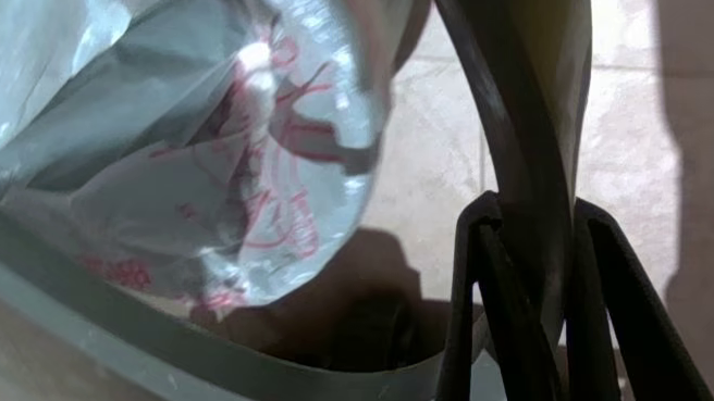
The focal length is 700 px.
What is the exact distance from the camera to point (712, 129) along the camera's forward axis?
55.9 cm

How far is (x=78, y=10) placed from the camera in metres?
0.40

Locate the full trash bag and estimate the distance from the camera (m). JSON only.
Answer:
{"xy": [149, 124], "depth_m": 0.455}

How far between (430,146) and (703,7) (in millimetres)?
261

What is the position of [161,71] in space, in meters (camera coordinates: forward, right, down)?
(0.454, -0.112, -0.076)

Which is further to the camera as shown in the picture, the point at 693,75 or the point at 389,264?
the point at 389,264

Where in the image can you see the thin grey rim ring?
[118, 340]

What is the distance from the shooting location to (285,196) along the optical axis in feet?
1.28

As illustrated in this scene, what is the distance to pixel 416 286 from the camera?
75.5cm

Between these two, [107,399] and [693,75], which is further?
[107,399]

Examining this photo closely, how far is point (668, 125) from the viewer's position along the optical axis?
56.9 cm

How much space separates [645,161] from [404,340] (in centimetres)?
29.8

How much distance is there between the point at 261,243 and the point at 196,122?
0.10 meters

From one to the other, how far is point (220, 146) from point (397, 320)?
33.7 cm

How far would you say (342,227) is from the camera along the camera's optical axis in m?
0.38

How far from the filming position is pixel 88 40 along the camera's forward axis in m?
0.41

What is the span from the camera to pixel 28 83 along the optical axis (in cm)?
42.0

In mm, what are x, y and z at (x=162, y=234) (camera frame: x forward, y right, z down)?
(437, -109, 21)
